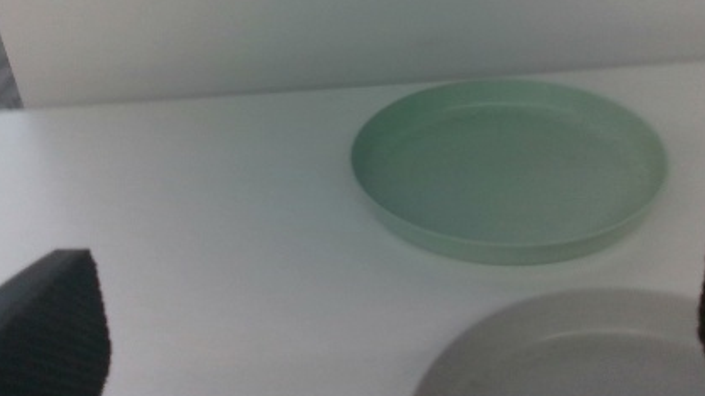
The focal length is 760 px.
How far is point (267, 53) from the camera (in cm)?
62.5
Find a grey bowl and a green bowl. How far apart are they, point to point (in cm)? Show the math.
Grey bowl: pixel (572, 357), depth ~ 34.3 cm
Green bowl: pixel (509, 166), depth ~ 48.6 cm
Difference in the image plane ~ 7.3 cm
Depth difference = 48.6 - 34.3 = 14.3 cm
Distance = sqrt(difference in the image plane**2 + depth difference**2) = sqrt(7.3**2 + 14.3**2) = 16.1 cm
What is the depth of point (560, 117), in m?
0.535
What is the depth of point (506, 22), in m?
0.623
